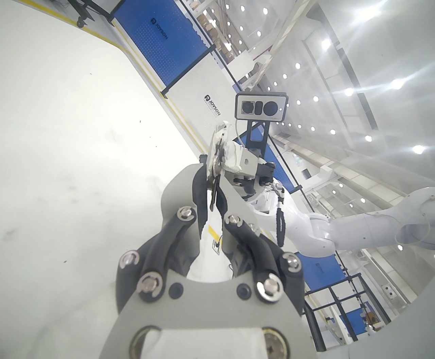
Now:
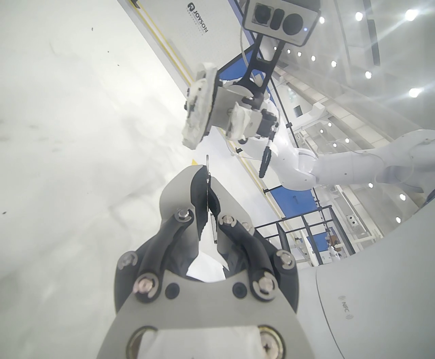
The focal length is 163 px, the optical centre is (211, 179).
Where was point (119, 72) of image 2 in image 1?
[155, 150]
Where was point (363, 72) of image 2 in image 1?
[363, 136]
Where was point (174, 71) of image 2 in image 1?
[191, 144]
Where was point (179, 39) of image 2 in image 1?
[197, 120]
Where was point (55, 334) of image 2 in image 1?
out of view
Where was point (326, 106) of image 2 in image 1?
[333, 168]
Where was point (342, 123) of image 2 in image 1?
[354, 184]
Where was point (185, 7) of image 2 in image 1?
[202, 98]
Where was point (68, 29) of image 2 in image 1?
[123, 121]
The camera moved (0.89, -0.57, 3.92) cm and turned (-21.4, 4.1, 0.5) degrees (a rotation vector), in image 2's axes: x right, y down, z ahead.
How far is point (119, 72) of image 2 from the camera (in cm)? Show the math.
Same point in image 1: (155, 150)
Lens distortion: too large to triangulate
Depth: about 29.6 cm
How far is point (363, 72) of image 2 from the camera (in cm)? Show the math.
Same point in image 1: (363, 136)
Lens distortion: too large to triangulate
Depth: about 421.5 cm
